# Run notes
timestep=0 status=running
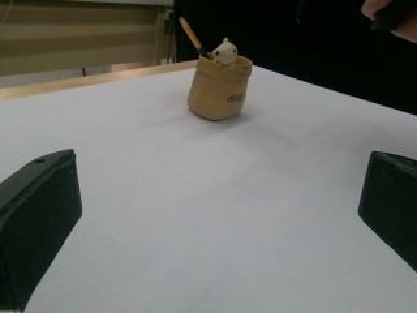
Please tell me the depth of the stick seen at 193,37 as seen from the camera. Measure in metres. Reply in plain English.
From the look of it, the stick seen at 193,37 is 0.363 m from the camera.
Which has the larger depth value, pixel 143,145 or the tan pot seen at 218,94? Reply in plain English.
Ranking pixel 143,145 and the tan pot seen at 218,94 by depth, the farther comes out as the tan pot seen at 218,94.
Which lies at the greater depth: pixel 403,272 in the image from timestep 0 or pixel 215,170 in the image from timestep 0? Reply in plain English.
Of pixel 403,272 in the image from timestep 0 and pixel 215,170 in the image from timestep 0, the one sitting further away is pixel 215,170 in the image from timestep 0.
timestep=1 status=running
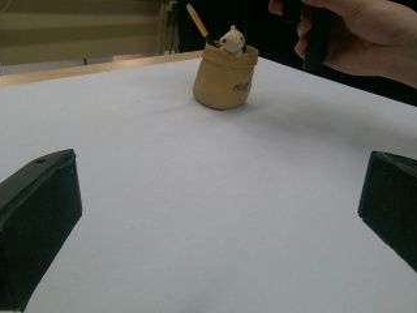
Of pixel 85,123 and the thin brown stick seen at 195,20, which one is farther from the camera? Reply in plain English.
Between the thin brown stick seen at 195,20 and pixel 85,123, the one lying at greater depth is the thin brown stick seen at 195,20.
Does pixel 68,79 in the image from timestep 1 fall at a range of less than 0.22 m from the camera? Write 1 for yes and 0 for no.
0
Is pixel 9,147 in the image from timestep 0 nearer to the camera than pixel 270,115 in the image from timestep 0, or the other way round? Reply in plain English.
Of the two, pixel 270,115 in the image from timestep 0 and pixel 9,147 in the image from timestep 0, the one nearest the camera is pixel 9,147 in the image from timestep 0.
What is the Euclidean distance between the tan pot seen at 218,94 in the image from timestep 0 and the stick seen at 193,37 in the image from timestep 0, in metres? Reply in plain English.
distance from the tan pot seen at 218,94 in the image from timestep 0 to the stick seen at 193,37 in the image from timestep 0 is roughly 0.080 m
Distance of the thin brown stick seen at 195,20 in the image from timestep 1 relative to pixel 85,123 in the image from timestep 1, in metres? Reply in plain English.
Straight-line distance, pixel 85,123 in the image from timestep 1 to the thin brown stick seen at 195,20 in the image from timestep 1: 0.189 m.
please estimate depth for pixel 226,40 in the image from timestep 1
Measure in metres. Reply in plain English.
The camera is separated from pixel 226,40 in the image from timestep 1 by 0.341 m.
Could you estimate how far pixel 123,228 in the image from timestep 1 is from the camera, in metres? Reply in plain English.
Looking through the camera, pixel 123,228 in the image from timestep 1 is about 0.194 m away.
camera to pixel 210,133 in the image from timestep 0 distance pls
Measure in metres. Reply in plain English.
From the lens, pixel 210,133 in the image from timestep 0 is about 0.363 m away.
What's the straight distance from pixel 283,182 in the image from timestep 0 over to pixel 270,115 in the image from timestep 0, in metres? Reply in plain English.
Pixel 283,182 in the image from timestep 0 and pixel 270,115 in the image from timestep 0 are 0.176 m apart.
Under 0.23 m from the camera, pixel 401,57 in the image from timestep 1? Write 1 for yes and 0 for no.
0
